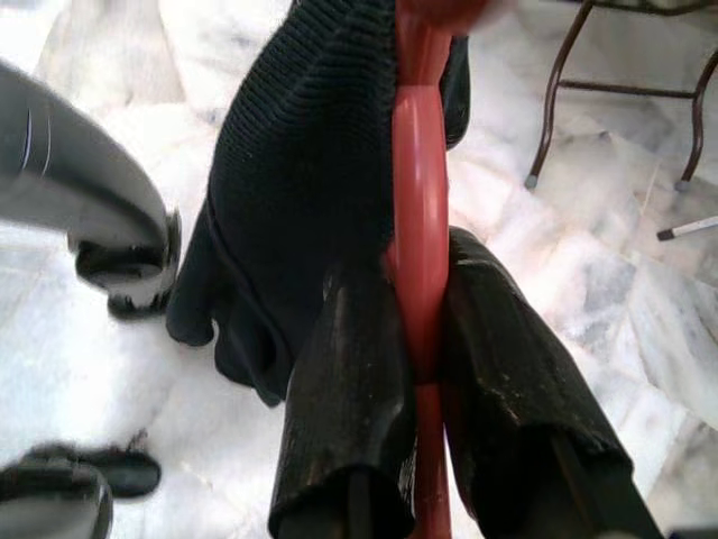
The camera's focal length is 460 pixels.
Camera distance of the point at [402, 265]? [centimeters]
It's about 7.1 cm away.
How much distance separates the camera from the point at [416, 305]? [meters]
That's 0.071 m.
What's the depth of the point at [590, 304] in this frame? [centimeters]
Depth: 95.7 cm.
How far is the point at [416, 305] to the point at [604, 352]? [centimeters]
Looks like 101.5 cm.
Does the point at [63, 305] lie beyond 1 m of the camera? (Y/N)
N
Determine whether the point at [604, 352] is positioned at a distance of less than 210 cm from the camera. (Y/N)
Y
